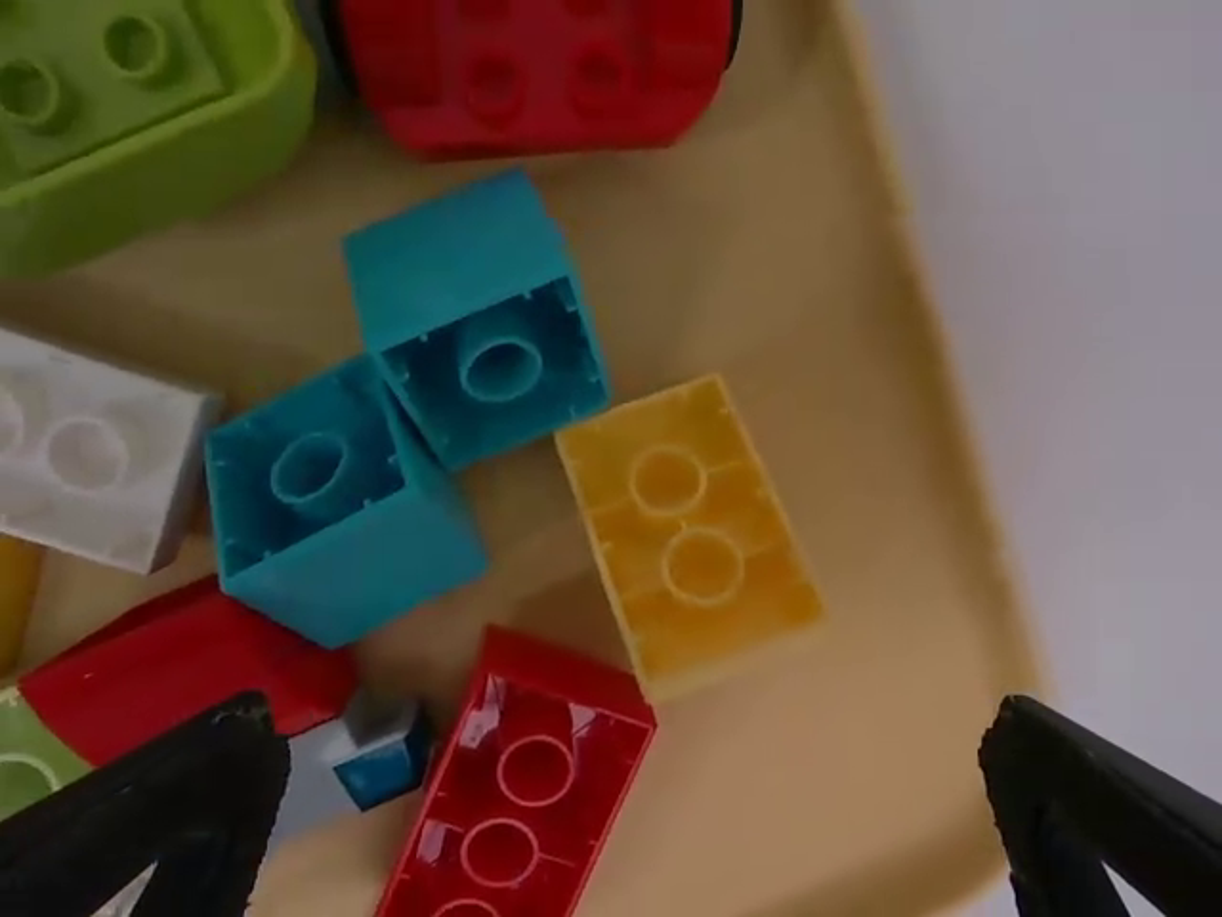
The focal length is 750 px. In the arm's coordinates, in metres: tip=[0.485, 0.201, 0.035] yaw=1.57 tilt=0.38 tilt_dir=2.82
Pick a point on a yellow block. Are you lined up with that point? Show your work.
Yellow block: pixel (692, 545)
Spot straight below the gripper: (596, 616)
Offset right in the picture ≈ 0.014 m
Offset up in the picture ≈ 0.018 m
Picture right, in the arm's axes = (cos(yaw), sin(yaw)) = (cos(1.57), sin(1.57)) = (0.001, 1.000)
Picture up, in the arm's axes = (-sin(yaw), cos(yaw)) = (-1.000, 0.001)
Move = offset right × picture right + offset up × picture up = 0.014 × (0.001, 1.000) + 0.018 × (-1.000, 0.001) = (-0.018, 0.014) m
New position = tip + move = (0.485, 0.201) + (-0.018, 0.014) = (0.467, 0.215) m
Distance to move = √((-0.018)² + 0.014²) = 0.023 m
Lined up (within 0.02 m)? 0.023 ≥ 0.02, so no
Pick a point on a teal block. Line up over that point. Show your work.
Teal block: pixel (461, 268)
Spot straight below the gripper: (596, 616)
Offset right in the picture ≈ -0.022 m
Offset up in the picture ≈ 0.062 m
Picture right, in the arm's axes = (cos(yaw), sin(yaw)) = (cos(1.57), sin(1.57)) = (0.001, 1.000)
Picture up, in the arm's axes = (-sin(yaw), cos(yaw)) = (-1.000, 0.001)
Move = offset right × picture right + offset up × picture up = -0.022 × (0.001, 1.000) + 0.062 × (-1.000, 0.001) = (-0.062, -0.022) m
New position = tip + move = (0.485, 0.201) + (-0.062, -0.022) = (0.423, 0.179) m
Distance to move = √((-0.062)² + (-0.022)²) = 0.066 m
Lined up before moving (within 0.02 m)? 0.066 ≥ 0.02, so no
